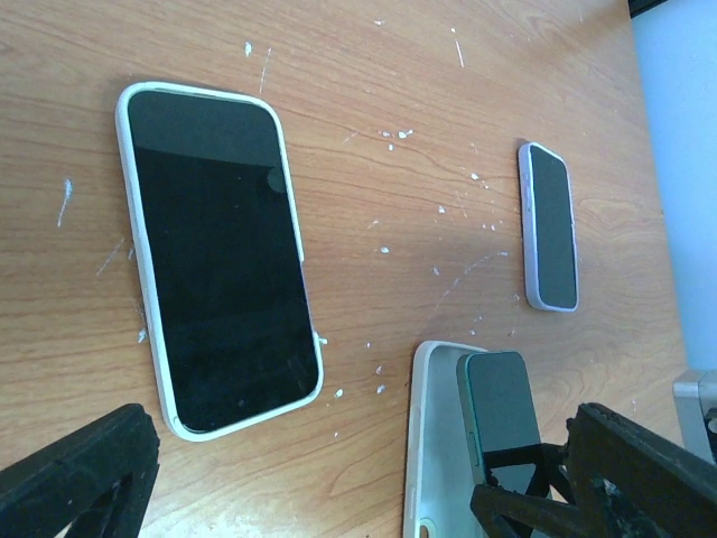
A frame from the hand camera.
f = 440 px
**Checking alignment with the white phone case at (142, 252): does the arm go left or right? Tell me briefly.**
Left for the white phone case at (142, 252).

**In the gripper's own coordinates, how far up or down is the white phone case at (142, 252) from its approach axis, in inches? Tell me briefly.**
0.2 in up.

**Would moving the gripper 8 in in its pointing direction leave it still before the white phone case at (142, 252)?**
no

